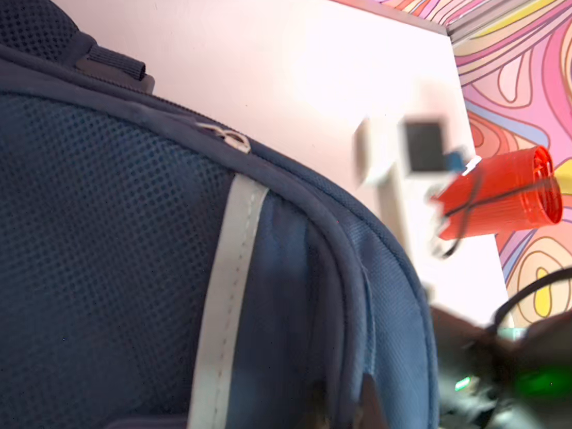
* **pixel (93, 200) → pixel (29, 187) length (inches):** 0.6
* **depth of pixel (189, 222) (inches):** 3.8
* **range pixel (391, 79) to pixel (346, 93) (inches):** 4.4
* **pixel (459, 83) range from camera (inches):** 25.0
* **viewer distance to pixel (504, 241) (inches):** 26.6
